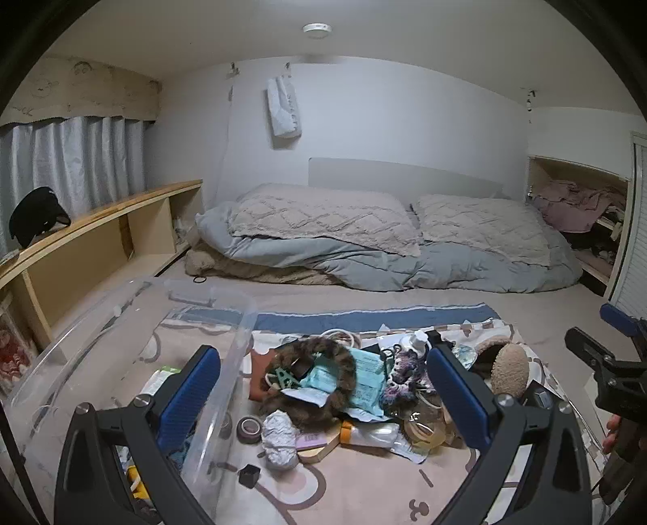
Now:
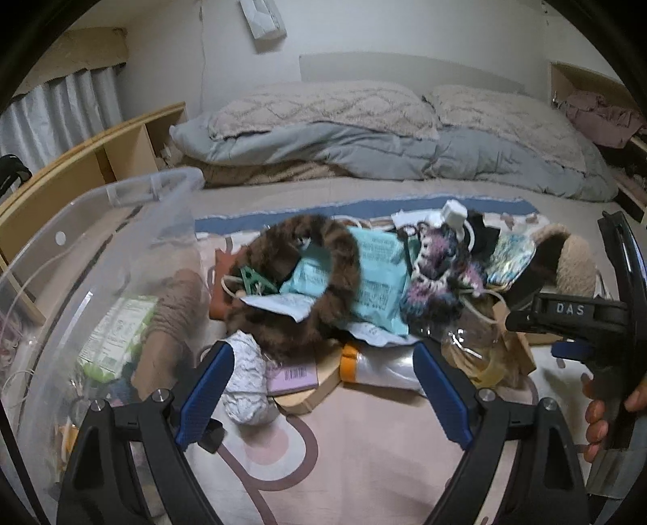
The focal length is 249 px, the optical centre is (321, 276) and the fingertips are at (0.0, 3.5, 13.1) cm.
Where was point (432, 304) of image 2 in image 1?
[398, 398]
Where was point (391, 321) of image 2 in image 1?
[373, 408]
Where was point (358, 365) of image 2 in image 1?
[352, 433]
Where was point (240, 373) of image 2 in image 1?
[282, 435]
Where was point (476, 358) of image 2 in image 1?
[426, 429]
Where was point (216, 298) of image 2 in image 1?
[253, 385]
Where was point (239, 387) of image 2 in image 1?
[282, 443]
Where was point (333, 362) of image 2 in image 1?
[335, 431]
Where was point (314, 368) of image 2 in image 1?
[324, 434]
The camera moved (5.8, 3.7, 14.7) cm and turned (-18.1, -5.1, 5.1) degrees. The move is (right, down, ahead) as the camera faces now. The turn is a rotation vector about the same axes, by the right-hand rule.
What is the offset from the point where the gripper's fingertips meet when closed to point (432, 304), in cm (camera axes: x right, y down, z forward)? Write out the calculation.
In image 1: (398, 398)
Lens distortion: too large to triangulate
Depth by eye ≈ 20.4 cm
Right of the camera ≈ 9.9 cm
Down from the camera ≈ 2.5 cm
From the fingertips = (right, down, depth) − fingertips = (9.9, 2.5, 20.4) − (0.0, 3.5, 13.1) = (9.9, -1.0, 7.3) cm
Between the fingers? no
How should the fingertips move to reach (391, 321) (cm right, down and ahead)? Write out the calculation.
In image 1: (373, 408)
Lens distortion: too large to triangulate
Depth by eye ≈ 21.9 cm
Right of the camera ≈ 6.5 cm
Down from the camera ≈ 4.2 cm
From the fingertips = (right, down, depth) − fingertips = (6.5, 4.2, 21.9) − (0.0, 3.5, 13.1) = (6.5, 0.7, 8.8) cm
Between the fingers? no
